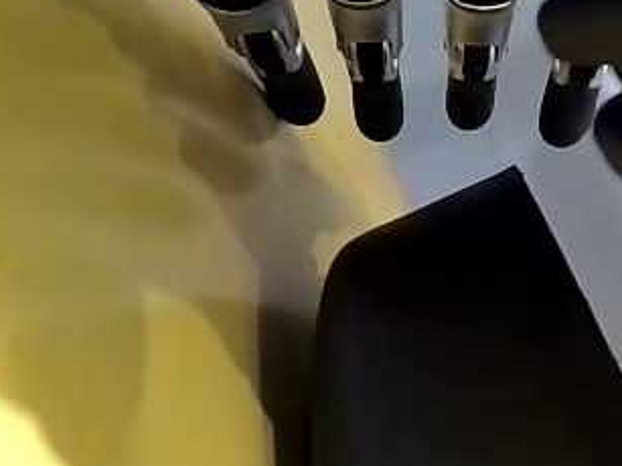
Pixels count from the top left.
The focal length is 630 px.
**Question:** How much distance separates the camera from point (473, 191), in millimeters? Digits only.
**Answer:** 143

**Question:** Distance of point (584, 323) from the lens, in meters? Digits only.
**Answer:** 0.11

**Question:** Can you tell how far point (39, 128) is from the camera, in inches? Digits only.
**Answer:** 4

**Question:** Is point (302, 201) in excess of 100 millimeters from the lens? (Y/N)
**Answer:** Y.

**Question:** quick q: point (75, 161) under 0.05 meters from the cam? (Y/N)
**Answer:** N.

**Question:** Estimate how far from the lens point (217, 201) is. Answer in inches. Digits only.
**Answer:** 6

